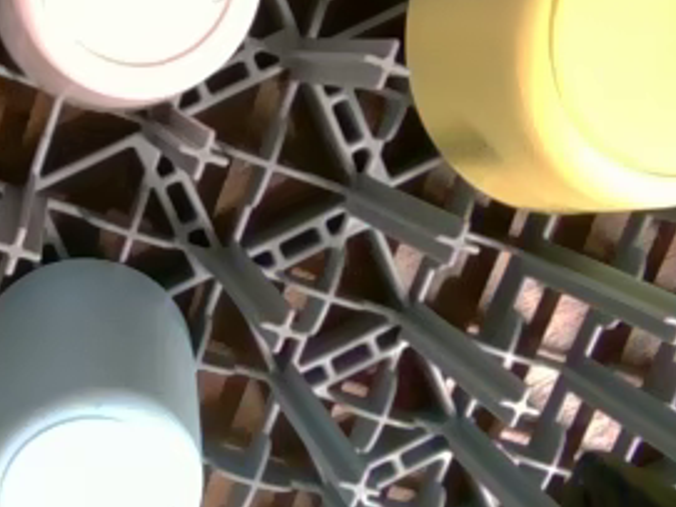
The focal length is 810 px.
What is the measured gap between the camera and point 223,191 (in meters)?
0.292

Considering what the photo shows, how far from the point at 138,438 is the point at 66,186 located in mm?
111

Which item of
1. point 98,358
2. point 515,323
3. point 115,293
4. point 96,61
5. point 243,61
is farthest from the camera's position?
point 515,323

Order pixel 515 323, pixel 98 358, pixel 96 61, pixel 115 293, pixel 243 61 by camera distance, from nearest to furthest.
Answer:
pixel 96 61
pixel 98 358
pixel 115 293
pixel 243 61
pixel 515 323

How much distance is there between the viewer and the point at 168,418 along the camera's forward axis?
20.2cm

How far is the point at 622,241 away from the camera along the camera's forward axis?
35.1 centimetres

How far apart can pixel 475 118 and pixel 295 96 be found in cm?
7.4

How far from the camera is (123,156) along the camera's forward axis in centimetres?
27.7

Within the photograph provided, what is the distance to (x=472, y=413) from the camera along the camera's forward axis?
352mm

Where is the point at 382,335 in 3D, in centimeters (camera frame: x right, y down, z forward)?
(1.5, 3.1, 32.1)

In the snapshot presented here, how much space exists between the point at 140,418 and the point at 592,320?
0.221 meters

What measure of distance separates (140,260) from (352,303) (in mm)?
82

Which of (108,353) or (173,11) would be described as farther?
(108,353)

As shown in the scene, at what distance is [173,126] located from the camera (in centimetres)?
25.1

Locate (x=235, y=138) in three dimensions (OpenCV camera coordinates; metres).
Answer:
(-0.037, -0.041, 0.290)

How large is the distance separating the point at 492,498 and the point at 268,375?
4.26 inches

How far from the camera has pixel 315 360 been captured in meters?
0.316

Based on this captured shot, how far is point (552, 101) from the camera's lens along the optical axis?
22.9cm

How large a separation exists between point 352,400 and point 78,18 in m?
0.198

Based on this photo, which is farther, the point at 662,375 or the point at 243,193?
the point at 662,375

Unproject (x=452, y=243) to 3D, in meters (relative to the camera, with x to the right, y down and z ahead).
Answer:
(0.032, -0.003, 0.252)

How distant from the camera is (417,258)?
1.056ft
